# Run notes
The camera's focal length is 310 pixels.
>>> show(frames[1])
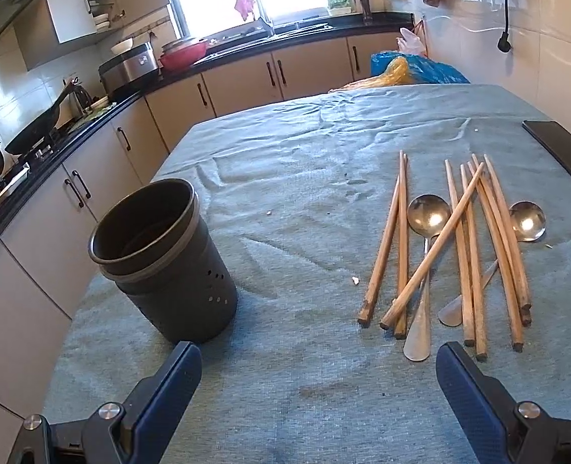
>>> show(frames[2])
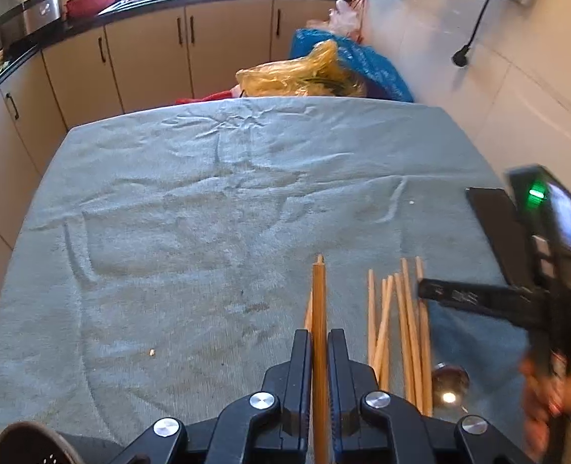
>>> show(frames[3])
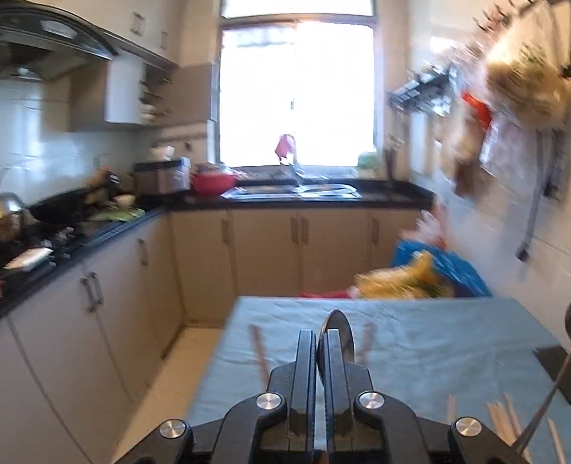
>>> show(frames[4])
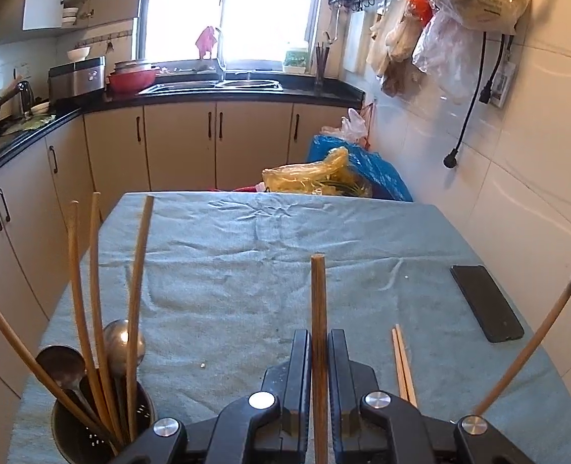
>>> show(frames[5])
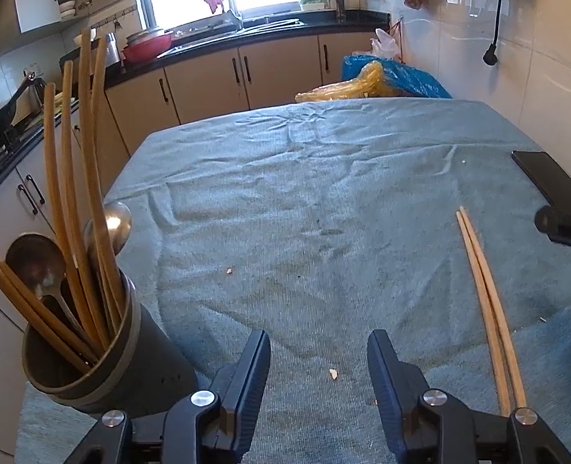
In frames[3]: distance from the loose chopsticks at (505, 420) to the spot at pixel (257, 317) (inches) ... 19.8
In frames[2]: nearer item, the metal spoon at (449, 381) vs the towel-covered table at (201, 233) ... metal spoon
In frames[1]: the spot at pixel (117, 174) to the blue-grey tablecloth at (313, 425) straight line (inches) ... 54.6
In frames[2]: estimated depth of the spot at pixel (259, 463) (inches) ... 2.5
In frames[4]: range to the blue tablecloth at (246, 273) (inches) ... 17.0
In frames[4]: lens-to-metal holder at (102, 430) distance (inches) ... 6.6
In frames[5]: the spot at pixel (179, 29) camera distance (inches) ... 64.7
